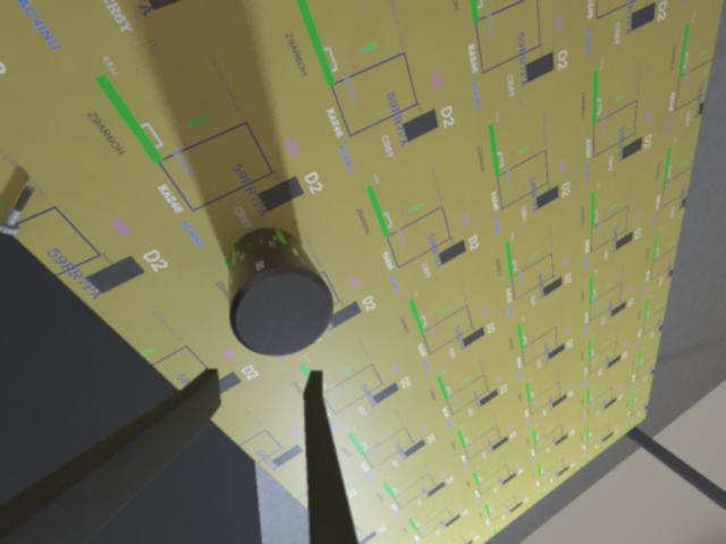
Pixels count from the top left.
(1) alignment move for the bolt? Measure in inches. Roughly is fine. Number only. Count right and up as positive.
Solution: [-8, 3]
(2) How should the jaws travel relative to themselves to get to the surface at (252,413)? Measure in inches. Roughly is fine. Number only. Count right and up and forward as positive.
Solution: [-4, -7, 8]
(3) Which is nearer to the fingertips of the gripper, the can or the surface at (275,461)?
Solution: can
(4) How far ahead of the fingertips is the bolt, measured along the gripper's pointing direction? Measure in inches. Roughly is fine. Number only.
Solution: 4
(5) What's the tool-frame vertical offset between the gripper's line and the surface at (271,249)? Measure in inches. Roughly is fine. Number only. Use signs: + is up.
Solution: 2
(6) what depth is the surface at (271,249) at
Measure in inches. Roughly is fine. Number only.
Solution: 10
